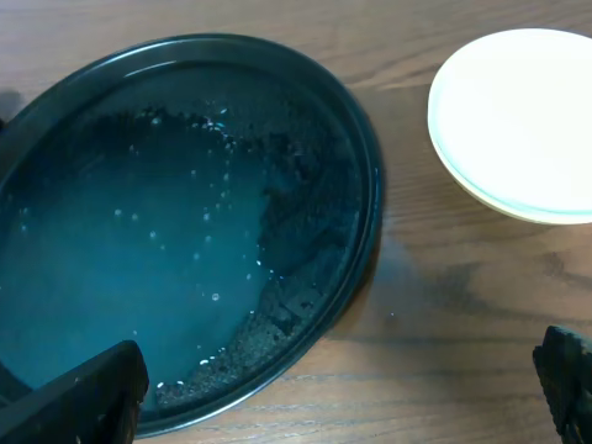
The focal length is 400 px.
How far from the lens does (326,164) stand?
33.2cm

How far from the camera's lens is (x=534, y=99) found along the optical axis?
1.078ft

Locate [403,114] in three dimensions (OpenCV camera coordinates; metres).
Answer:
(0.097, -0.097, 0.353)

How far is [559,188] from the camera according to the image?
0.29 meters

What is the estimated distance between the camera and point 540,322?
25.4 centimetres

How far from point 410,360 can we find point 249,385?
0.344ft

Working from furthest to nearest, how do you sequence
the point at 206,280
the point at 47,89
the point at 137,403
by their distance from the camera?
the point at 47,89, the point at 206,280, the point at 137,403

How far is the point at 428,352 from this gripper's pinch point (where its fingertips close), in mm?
190

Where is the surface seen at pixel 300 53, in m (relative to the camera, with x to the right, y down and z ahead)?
(0.005, -0.159, 0.376)

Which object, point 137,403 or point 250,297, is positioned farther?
point 250,297

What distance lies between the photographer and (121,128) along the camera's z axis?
38.7 centimetres

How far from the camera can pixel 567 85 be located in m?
0.33

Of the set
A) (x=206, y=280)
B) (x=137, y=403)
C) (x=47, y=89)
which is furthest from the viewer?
(x=47, y=89)

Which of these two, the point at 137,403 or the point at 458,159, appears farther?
the point at 458,159

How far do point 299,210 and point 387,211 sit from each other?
7.0cm

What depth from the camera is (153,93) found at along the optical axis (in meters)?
0.40

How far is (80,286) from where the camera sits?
0.32 metres

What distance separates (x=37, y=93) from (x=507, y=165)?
464mm

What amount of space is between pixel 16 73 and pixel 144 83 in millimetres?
161

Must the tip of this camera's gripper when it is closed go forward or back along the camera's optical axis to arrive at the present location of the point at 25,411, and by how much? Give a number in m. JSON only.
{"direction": "back", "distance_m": 0.027}

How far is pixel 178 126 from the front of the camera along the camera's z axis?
377 millimetres

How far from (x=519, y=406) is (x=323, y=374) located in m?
0.12

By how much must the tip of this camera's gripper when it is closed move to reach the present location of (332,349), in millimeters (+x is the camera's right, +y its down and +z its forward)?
(17, 52, 176)

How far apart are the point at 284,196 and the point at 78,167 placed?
7.62 inches

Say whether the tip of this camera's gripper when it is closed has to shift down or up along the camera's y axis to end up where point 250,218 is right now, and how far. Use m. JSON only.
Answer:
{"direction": "up", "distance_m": 0.037}

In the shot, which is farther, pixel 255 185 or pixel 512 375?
pixel 255 185

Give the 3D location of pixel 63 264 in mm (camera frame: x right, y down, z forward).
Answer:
(-182, 33, 330)
